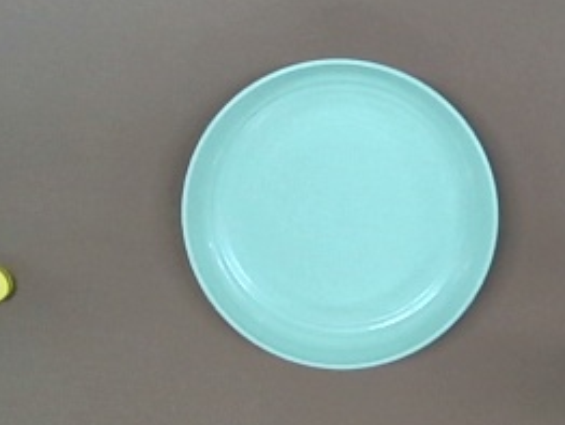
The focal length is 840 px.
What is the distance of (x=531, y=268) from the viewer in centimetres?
53.5

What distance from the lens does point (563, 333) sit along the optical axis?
54.0 centimetres

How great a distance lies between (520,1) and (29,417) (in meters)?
0.442

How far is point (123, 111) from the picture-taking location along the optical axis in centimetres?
55.7

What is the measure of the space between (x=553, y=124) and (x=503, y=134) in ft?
0.105

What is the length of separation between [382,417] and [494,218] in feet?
0.537

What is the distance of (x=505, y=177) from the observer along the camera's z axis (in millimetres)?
526

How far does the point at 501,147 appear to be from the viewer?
1.716 feet

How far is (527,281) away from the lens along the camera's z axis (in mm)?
537

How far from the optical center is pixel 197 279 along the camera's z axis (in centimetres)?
54.7

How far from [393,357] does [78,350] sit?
8.67 inches

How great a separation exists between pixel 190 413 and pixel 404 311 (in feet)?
0.552

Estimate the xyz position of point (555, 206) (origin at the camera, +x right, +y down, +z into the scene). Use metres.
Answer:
(0.177, -0.004, 0.525)

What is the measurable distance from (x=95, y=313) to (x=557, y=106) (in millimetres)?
339

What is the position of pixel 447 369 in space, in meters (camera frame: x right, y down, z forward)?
(0.112, 0.106, 0.558)

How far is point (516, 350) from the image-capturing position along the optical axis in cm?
54.8

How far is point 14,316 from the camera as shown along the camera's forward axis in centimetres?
59.9

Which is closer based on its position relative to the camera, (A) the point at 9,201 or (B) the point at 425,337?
(B) the point at 425,337

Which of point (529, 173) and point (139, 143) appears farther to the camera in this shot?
point (139, 143)

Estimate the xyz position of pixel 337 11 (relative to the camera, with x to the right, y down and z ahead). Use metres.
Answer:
(0.035, -0.126, 0.523)

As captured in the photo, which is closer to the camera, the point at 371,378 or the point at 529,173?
the point at 529,173
